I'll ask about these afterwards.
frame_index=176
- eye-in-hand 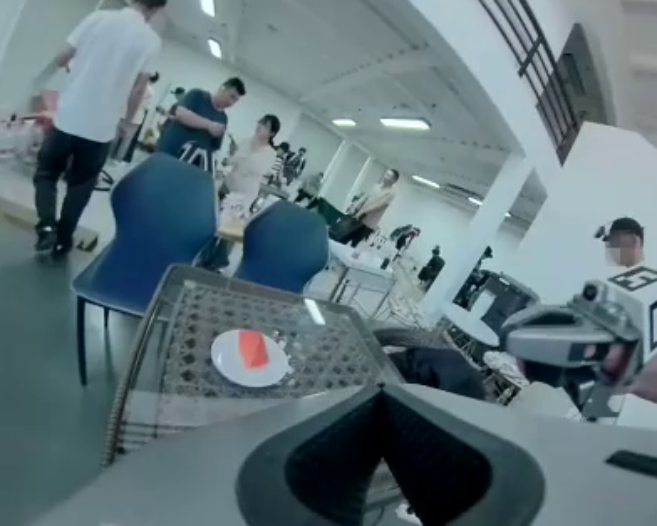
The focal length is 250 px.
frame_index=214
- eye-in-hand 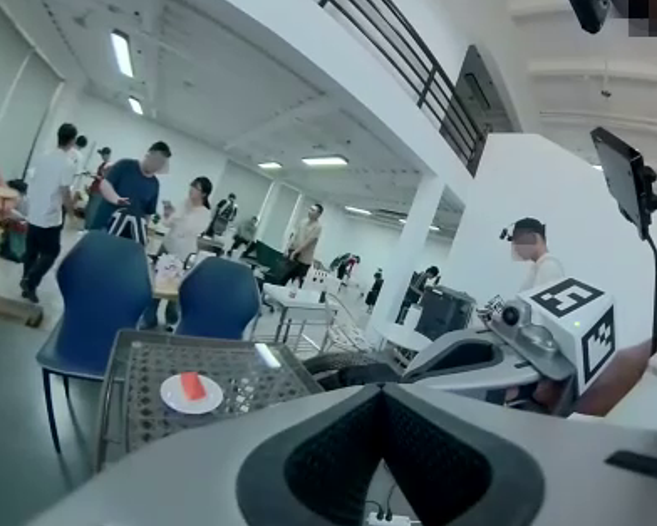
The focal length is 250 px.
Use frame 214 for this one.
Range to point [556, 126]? 4.00 m, roughly.
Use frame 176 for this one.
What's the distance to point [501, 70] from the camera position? About 1.50 m.
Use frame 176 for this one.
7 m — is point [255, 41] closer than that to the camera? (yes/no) yes
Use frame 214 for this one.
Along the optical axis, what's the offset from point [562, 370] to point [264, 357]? Depth difference is 0.75 m.
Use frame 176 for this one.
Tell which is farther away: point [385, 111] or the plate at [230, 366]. Point [385, 111], I'd say.
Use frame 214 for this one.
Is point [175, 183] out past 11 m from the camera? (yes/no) no
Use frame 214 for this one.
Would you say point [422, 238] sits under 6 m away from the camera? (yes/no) yes
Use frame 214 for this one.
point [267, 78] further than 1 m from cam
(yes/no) yes
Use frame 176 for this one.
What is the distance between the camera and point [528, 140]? Depth: 1.97 m.
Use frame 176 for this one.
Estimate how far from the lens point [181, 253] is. 1.01 m, roughly.
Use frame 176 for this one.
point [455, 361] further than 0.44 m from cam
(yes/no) yes
